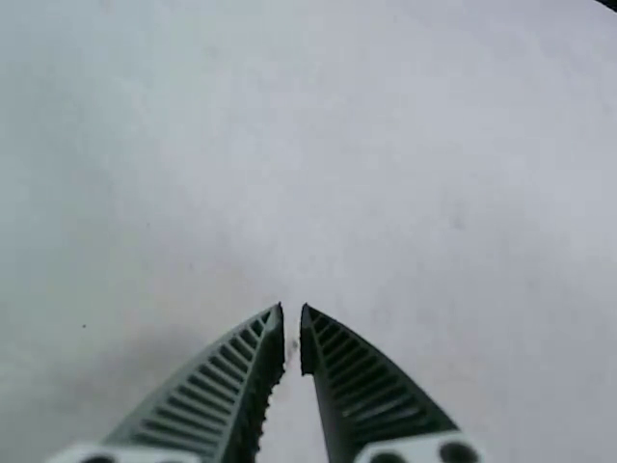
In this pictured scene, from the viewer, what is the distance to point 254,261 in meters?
0.174

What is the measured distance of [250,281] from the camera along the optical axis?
0.560 feet

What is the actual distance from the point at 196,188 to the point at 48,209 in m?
0.054

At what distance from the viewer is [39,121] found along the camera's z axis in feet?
0.575

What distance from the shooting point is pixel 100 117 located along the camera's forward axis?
0.181 meters

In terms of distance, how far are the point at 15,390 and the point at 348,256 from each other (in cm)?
12.7

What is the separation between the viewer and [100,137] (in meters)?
0.178

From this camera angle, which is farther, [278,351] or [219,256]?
[219,256]

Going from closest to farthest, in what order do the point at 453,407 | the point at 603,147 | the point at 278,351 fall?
1. the point at 278,351
2. the point at 453,407
3. the point at 603,147

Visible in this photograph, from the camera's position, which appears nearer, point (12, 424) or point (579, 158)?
point (12, 424)

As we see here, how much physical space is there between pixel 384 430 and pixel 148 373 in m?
0.100

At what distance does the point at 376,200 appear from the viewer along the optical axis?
0.643 feet

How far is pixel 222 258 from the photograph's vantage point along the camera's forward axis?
0.171 meters

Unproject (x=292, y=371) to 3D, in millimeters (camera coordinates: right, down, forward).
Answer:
(-6, 52, 161)

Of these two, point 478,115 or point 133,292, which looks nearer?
point 133,292

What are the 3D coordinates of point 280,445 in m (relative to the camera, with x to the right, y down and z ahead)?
(-0.010, 0.074, 0.153)

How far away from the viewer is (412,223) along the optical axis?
0.196m

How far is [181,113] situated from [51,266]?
0.266 ft

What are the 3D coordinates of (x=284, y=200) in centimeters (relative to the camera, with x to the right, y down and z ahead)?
(-1.0, -1.4, 18.6)

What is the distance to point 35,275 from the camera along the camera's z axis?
0.508 ft

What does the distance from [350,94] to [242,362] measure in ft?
0.502

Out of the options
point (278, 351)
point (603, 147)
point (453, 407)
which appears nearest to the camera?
point (278, 351)

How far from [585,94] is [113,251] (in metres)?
0.262
